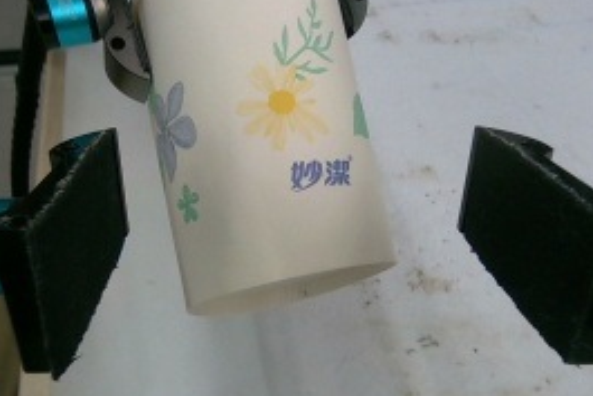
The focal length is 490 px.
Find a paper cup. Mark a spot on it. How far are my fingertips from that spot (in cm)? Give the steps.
Where the fingertips would meet: pixel (293, 213), depth: about 11.2 cm
Paper cup: pixel (269, 173), depth: about 10.3 cm
Ahead = object depth - fingertip depth = 10.3 - 11.2 = -0.9 cm
Right of the fingertips: about -0.6 cm
Down from the fingertips: about -0.9 cm
Distance = sqrt(ahead^2 + right^2 + down^2) = sqrt((-0.9)^2 + (-0.6)^2 + (-0.9)^2) = 1.4 cm
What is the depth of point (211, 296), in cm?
10.5
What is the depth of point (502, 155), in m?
0.076
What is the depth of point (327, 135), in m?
0.108
